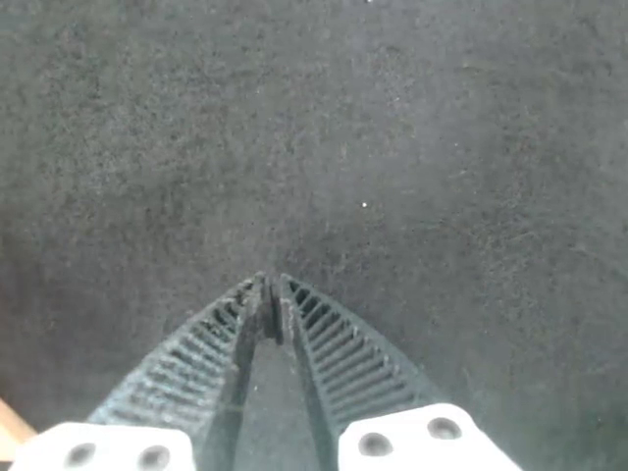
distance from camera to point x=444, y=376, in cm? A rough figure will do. Approx. 14 centimeters
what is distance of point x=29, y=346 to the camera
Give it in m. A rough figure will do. Approx. 0.14 meters
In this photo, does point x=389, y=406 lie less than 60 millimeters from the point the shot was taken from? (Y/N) N
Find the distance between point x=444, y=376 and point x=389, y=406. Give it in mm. Approx. 61 millimeters
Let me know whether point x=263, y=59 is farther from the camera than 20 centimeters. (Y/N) N
